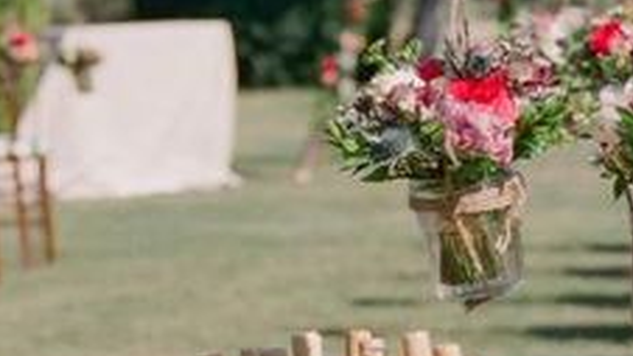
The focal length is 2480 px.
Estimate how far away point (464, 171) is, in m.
2.763
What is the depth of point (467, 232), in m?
2.799
